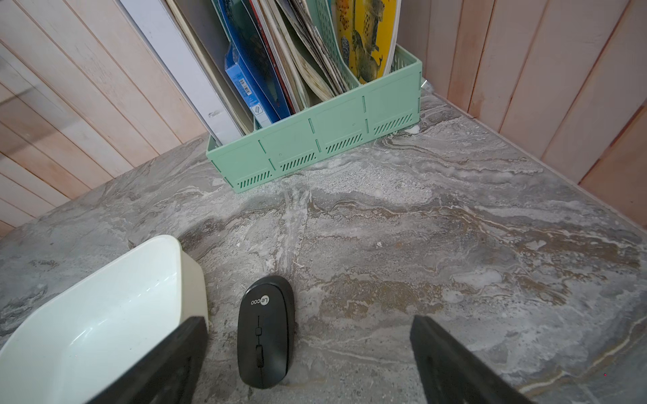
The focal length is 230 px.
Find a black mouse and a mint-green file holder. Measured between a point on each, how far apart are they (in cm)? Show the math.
Black mouse: at (266, 314), depth ≈ 23.2 cm
Mint-green file holder: at (378, 108), depth ≈ 33.5 cm
Difference in the image plane ≈ 27.8 cm
Depth difference = 33.5 - 23.2 = 10.3 cm
Distance = √(difference in the image plane² + depth difference²) = √(27.8² + 10.3²) = 29.6 cm
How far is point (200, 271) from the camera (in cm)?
31.3
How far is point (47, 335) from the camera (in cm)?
28.8
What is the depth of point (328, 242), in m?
0.292
